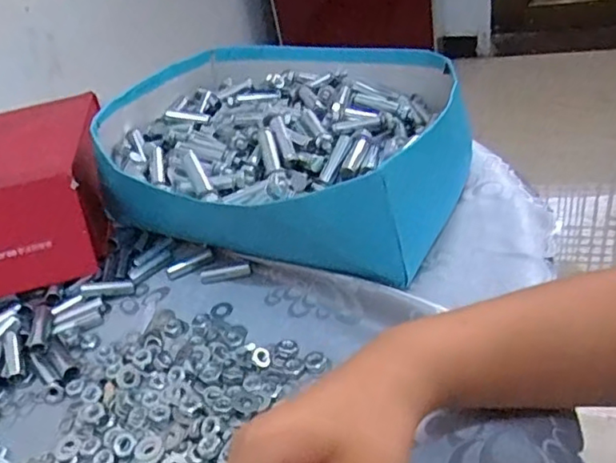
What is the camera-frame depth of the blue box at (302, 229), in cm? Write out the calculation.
Edge pixels: (94, 116), (461, 196)
True size across the view ≈ 32.2 cm
Size in pixels = sqrt((461 - 94)^2 + (196 - 116)^2) = 376 px
Focal length ≈ 610 px
Distance from the camera = focal length * true size / size in pixels = 610 * 32.2 / 376 = 52.2 cm
